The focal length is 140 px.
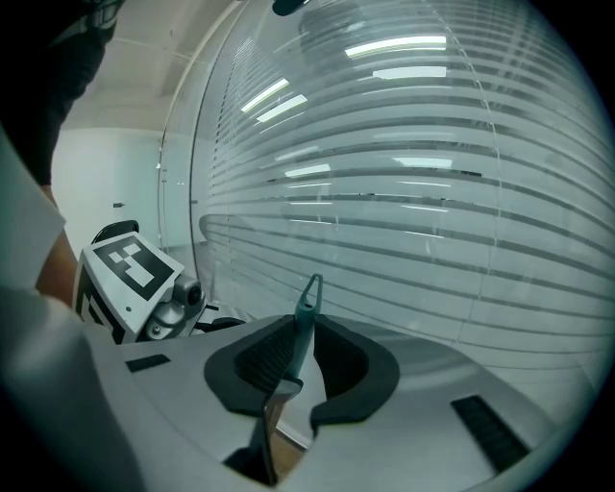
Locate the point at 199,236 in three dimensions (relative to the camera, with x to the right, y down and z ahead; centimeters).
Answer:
(-29.5, -1.9, 35.2)

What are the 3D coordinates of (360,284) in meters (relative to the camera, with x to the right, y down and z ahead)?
(0.051, 0.038, 0.126)

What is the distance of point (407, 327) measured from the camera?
0.103m

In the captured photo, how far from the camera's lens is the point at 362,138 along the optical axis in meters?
0.106

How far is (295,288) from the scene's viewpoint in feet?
0.585

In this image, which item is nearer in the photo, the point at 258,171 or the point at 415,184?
the point at 415,184

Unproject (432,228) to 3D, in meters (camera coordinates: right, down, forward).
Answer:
(0.093, -0.011, 0.086)

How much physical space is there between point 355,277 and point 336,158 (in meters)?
0.113

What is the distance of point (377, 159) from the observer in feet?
0.336

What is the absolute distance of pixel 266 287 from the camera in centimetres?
21.5

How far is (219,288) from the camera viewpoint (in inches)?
13.42

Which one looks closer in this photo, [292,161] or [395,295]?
[395,295]

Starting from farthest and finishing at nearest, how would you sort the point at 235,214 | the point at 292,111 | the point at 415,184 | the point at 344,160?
the point at 235,214
the point at 292,111
the point at 344,160
the point at 415,184

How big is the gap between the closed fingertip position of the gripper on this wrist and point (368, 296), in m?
0.067

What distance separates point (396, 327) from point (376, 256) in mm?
72

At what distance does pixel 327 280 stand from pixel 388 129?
150 mm

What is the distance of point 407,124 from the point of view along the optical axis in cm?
8.2

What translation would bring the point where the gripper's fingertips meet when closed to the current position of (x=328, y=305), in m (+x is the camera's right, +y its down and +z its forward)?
(0.032, 0.014, 0.044)

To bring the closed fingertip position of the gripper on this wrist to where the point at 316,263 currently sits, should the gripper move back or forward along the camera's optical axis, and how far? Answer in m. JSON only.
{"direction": "forward", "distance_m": 0.047}

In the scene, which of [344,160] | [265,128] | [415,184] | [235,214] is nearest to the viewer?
[415,184]

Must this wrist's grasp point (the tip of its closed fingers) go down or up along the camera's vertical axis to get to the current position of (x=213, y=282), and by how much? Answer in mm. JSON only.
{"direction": "down", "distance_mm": 57}

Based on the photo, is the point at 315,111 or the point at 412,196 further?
the point at 315,111

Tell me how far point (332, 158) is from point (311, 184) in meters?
0.034

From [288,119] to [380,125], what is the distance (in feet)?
0.378

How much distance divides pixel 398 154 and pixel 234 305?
1.243 ft

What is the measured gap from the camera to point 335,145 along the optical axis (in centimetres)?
12.1

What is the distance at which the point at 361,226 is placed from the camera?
11.9 centimetres
